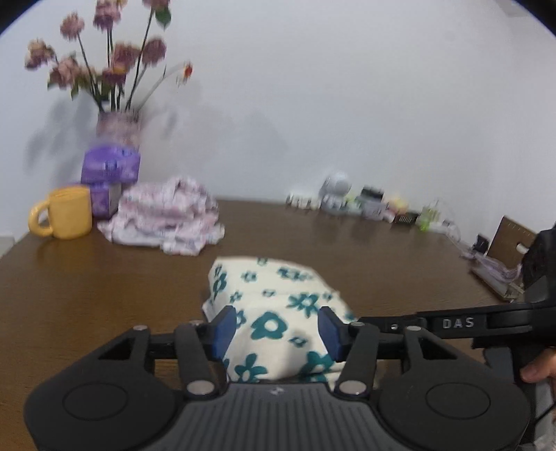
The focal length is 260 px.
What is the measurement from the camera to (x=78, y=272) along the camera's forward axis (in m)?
0.246

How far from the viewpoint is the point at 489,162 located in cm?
100.7

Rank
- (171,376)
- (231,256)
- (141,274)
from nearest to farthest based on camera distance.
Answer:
(171,376), (141,274), (231,256)

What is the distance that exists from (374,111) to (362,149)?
0.491 feet

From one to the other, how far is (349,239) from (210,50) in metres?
0.642

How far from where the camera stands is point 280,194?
827mm

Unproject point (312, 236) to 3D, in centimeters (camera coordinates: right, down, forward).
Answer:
(6.4, -2.9, 47.5)

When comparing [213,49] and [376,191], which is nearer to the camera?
[213,49]

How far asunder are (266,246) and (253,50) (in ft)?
1.986

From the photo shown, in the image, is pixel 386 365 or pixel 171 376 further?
pixel 386 365

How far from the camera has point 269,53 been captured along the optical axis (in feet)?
1.956

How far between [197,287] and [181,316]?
0.050m

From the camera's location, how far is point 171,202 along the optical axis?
39.1cm

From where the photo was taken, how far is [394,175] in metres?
0.897

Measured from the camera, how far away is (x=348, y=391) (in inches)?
2.24

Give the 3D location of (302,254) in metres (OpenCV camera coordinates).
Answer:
(0.038, 0.004, 0.400)

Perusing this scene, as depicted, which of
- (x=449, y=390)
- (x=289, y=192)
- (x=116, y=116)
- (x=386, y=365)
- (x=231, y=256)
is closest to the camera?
(x=449, y=390)

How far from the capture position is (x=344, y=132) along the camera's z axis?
0.777 metres

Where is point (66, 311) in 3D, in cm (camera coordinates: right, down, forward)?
(-21.4, 6.1, 19.2)

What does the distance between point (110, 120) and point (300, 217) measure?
1.593 feet

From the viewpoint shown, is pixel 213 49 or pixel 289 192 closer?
pixel 213 49

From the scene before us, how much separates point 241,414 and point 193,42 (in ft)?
2.689

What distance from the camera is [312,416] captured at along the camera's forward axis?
49 millimetres
